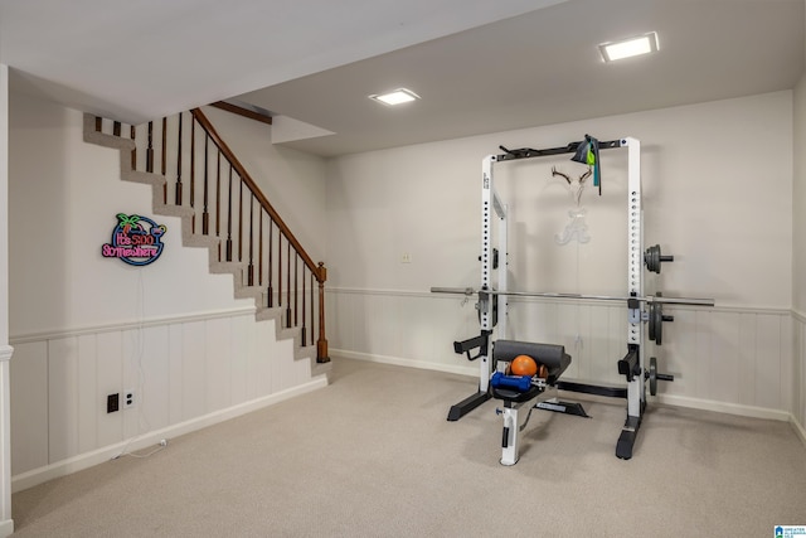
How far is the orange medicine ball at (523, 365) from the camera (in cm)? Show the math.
Opposite edges: (509, 366), (538, 366)
Real span ~ 19.9 cm
Span in pixels = 538 - 509 = 29 px
Focal length ~ 480 px
Distance from the camera = focal length * real span / span in pixels = 480 * 19.9 / 29 = 329.4 cm
